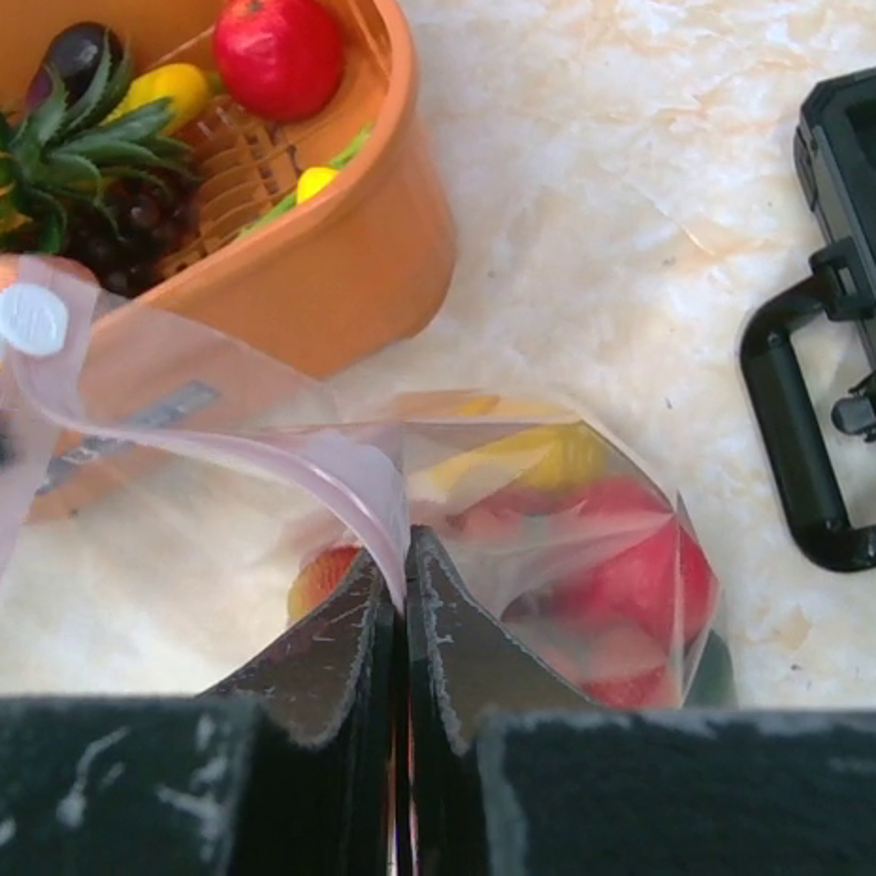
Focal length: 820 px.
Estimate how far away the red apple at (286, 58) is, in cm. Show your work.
Physical size ≈ 7.9 cm
Endpoints: (218, 17), (336, 88)
Apparent size = √((336 − 218)² + (88 − 17)²) = 138 px
Depth = focal length × physical size ÷ apparent size = 820 × 7.9 ÷ 138 = 46.9 cm
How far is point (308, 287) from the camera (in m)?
0.370
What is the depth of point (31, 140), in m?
0.425
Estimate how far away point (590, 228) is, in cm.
47.3
